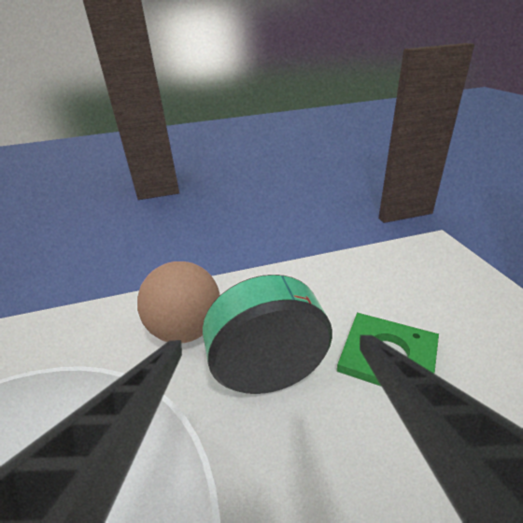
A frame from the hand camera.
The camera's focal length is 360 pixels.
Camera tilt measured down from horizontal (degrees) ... 35
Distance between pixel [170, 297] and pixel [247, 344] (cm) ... 8
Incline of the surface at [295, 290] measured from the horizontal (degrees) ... 28
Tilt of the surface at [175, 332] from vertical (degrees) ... 2
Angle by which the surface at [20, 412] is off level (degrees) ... 57
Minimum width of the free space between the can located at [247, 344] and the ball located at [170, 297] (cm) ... 2
